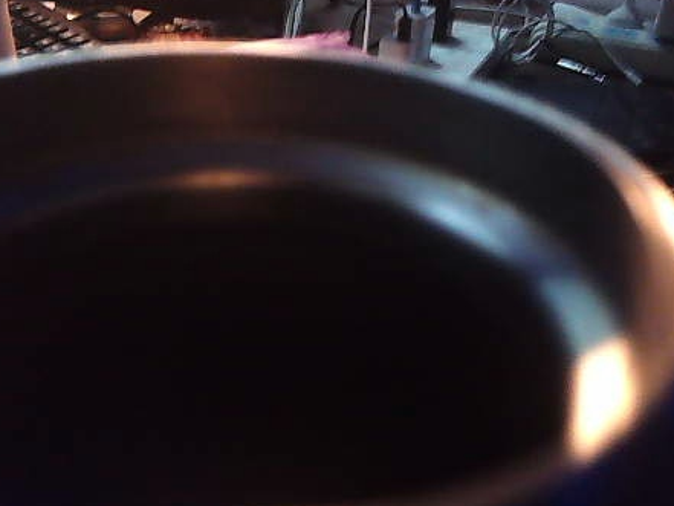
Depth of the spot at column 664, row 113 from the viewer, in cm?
about 51.0 cm
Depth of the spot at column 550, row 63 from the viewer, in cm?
about 68.9 cm
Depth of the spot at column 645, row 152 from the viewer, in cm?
about 45.2 cm
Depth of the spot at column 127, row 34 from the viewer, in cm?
about 65.5 cm
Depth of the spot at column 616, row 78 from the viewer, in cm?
about 68.4 cm
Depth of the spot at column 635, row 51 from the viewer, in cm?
about 67.9 cm
